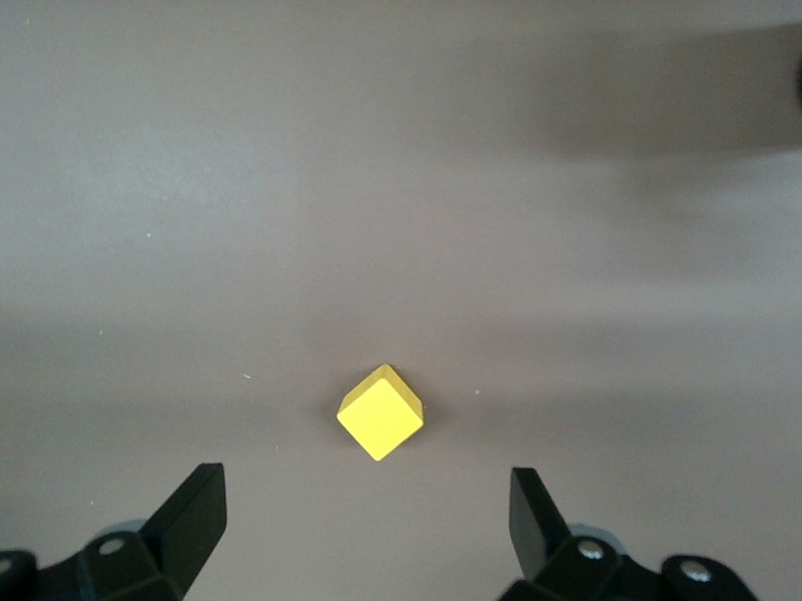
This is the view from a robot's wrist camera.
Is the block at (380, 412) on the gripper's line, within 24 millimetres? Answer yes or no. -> No.
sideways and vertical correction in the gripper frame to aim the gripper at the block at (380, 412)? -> Left: 0.5 centimetres, down: 4.6 centimetres.
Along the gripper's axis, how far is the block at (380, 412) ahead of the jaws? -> 19.6 centimetres.
